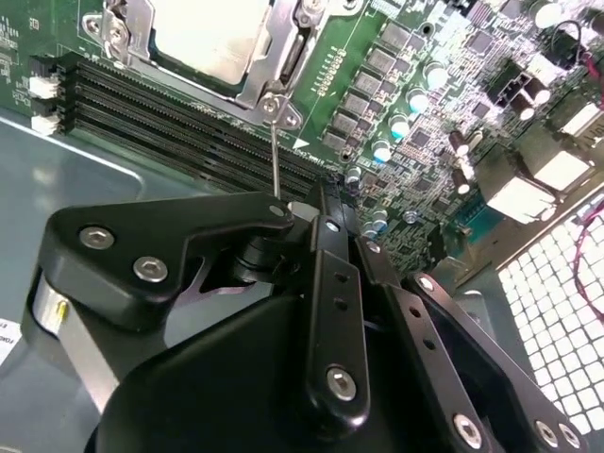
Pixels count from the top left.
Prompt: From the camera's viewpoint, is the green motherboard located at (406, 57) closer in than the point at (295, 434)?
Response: No

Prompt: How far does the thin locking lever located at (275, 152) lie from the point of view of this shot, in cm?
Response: The depth is 18.5 centimeters.

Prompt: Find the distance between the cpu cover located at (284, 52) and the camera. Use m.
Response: Around 0.153 meters.

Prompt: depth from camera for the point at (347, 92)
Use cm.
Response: Roughly 16.3 centimeters.

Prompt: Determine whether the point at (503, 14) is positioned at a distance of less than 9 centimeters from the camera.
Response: No

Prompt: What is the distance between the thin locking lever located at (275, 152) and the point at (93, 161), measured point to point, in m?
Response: Around 0.096 meters.

